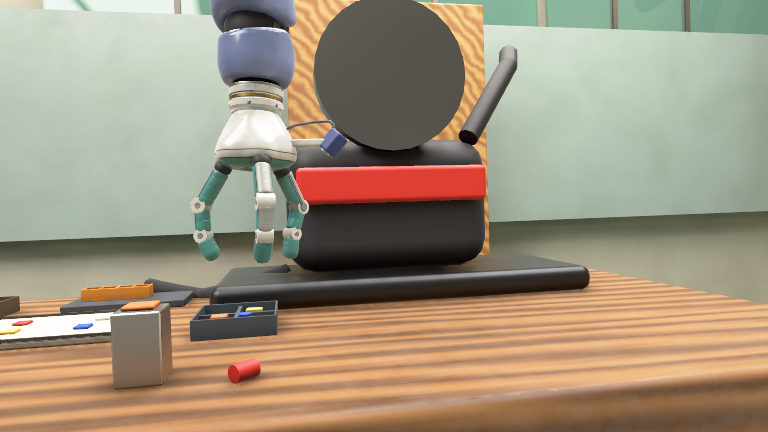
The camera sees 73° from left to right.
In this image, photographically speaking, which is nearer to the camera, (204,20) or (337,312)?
(337,312)

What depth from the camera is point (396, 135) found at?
1003 millimetres

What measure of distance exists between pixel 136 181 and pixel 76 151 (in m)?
0.25

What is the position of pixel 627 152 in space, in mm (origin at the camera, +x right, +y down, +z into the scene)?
(1178, -307, 2491)

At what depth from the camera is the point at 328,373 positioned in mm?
571

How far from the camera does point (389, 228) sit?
1.02m

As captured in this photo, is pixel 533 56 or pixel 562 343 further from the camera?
pixel 533 56

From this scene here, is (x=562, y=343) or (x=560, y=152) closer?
(x=562, y=343)

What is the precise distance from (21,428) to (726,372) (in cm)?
68.1

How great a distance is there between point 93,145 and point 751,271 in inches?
128.76

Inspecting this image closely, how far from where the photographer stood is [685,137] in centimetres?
254.9

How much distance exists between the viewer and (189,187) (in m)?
2.12

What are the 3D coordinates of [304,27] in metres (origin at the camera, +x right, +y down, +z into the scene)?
(-0.304, -0.721, 1.970)

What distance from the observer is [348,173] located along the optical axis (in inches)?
38.83

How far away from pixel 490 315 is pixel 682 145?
221.2cm

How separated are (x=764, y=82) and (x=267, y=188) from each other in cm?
302.5

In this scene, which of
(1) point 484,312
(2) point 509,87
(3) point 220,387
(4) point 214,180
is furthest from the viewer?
(2) point 509,87

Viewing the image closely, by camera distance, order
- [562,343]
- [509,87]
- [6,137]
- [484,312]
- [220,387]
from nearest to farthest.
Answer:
[220,387], [562,343], [484,312], [6,137], [509,87]

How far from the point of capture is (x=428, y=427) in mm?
472

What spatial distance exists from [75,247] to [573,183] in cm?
222.5

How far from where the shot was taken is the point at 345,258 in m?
1.01

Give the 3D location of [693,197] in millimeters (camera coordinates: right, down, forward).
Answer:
(1540, -92, 2563)

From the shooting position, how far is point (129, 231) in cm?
207.9
